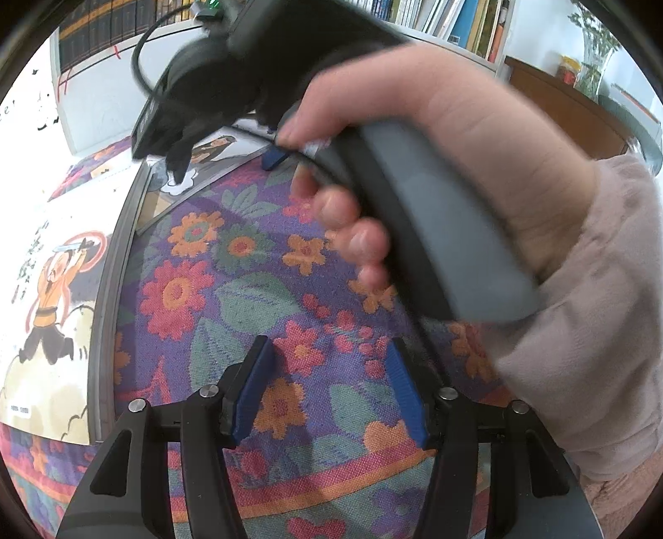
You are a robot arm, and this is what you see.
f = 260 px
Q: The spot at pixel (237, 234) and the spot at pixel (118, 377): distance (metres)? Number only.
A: 0.113
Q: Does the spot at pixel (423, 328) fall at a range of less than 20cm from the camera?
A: Yes
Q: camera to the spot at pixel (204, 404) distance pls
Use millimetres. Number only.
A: 66
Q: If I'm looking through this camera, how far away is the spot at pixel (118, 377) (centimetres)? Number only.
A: 8.7
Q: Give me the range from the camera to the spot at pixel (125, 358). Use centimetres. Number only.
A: 9.4
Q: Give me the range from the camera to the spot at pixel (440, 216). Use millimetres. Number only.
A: 62
